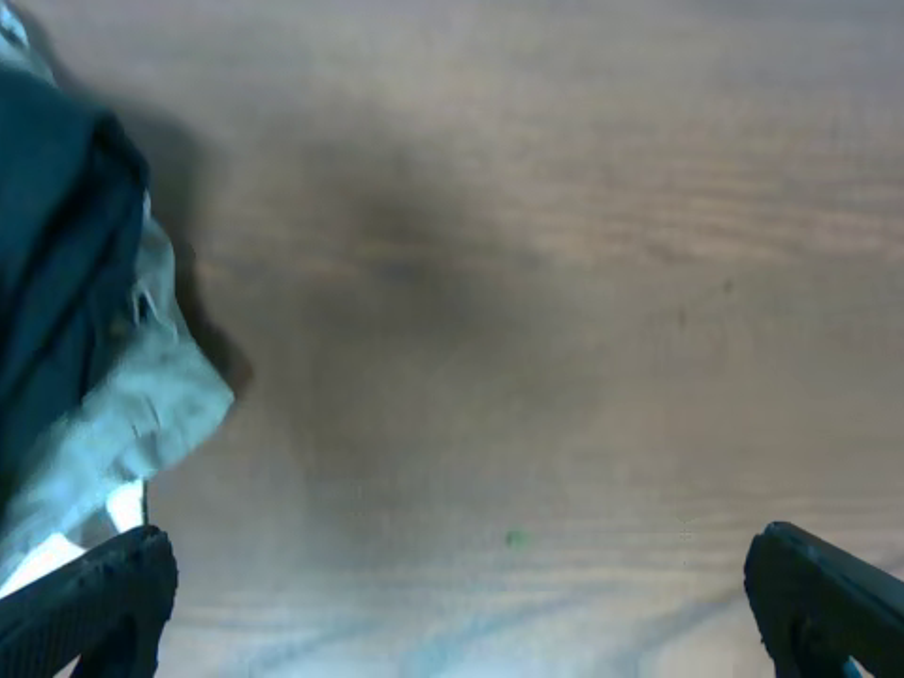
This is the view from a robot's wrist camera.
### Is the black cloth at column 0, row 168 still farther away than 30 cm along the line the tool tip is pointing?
nope

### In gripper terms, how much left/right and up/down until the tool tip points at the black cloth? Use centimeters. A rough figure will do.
left: 15; up: 4

